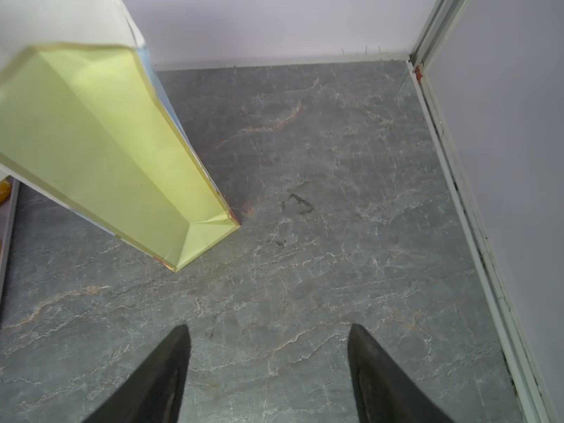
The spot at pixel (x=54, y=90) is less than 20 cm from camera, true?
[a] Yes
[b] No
a
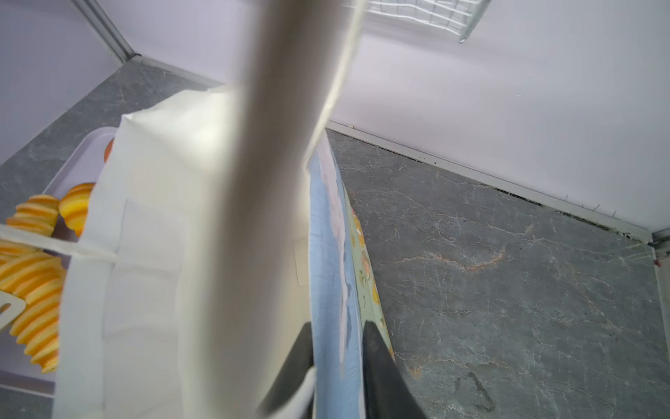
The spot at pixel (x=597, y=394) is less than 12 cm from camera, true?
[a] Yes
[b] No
b
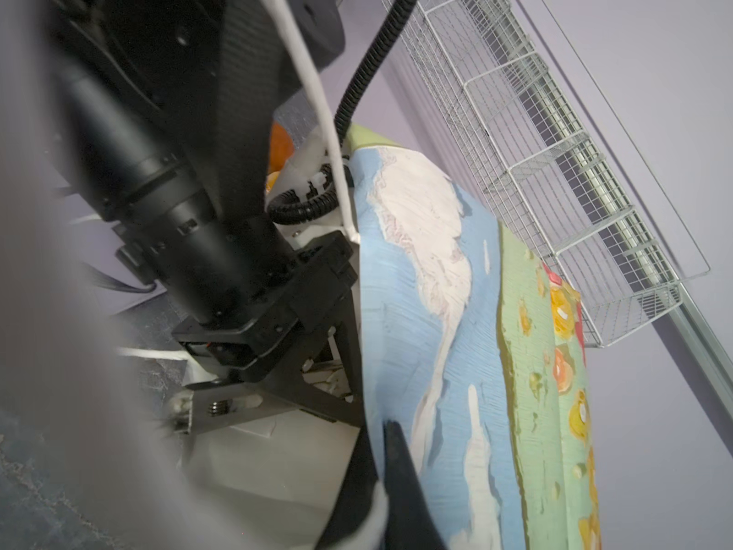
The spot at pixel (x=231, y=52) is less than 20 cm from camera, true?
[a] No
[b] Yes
b
